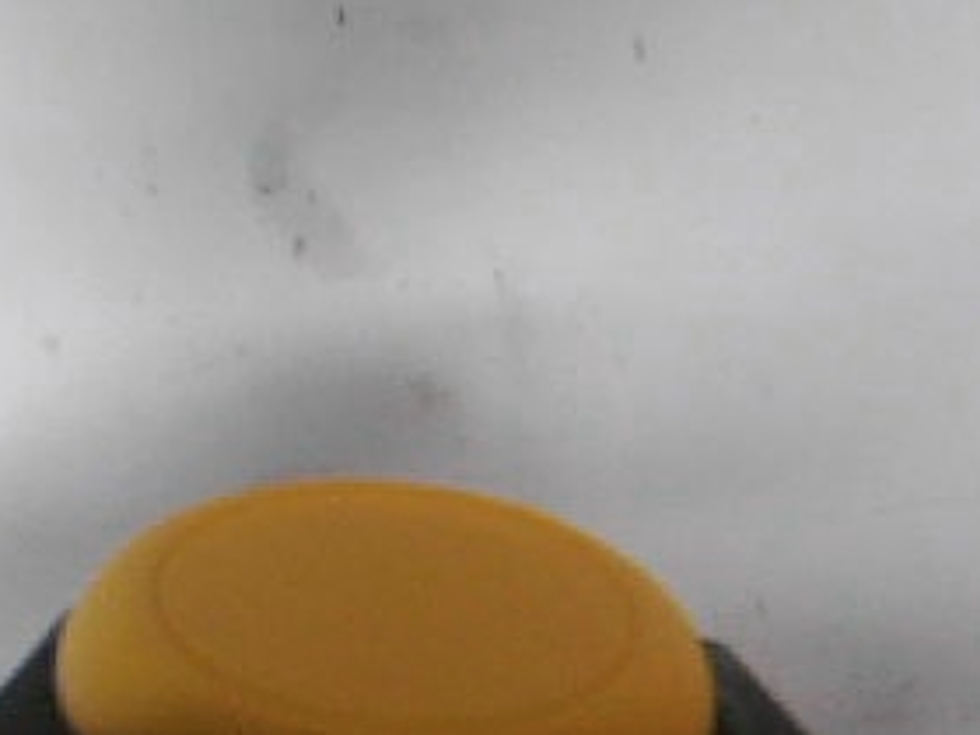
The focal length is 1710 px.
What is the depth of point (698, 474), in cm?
17.8
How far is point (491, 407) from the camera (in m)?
0.18
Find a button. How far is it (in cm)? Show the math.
Pixel: (414, 694)
Edges: (61, 694), (712, 694)
Span in pixels = 712 - 61 = 651 px
True span ≈ 3.8 cm
Depth = focal length * true span / span in pixels = 1710 * 3.8 / 651 = 10.0 cm
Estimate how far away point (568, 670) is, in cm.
9.9
